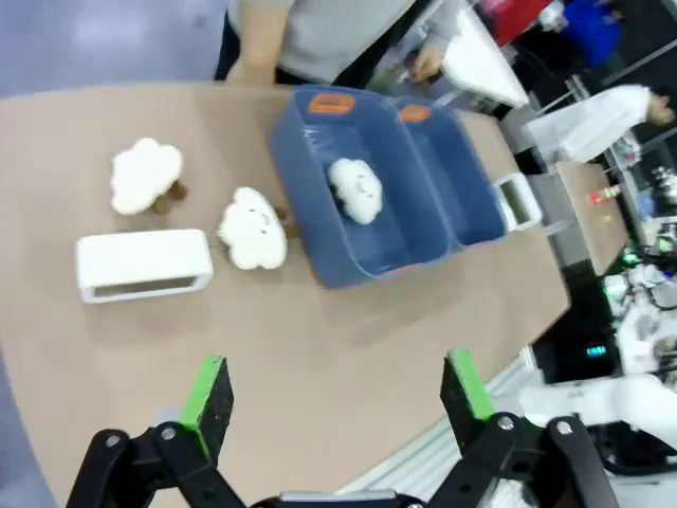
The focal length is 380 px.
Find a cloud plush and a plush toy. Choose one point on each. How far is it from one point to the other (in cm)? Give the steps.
Cloud plush: pixel (146, 169), depth ≈ 38.7 cm
Plush toy: pixel (358, 189), depth ≈ 53.0 cm
Offset in the image plane ≈ 24.3 cm
Depth offset = 53.0 - 38.7 = 14.3 cm
Straight-line distance = √(offset in the image plane² + depth offset²) = √(24.3² + 14.3²) = 28.2 cm
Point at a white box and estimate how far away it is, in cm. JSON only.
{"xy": [144, 264], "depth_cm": 32.5}
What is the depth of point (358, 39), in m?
0.640
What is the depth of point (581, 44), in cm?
213.5
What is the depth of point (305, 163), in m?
0.467
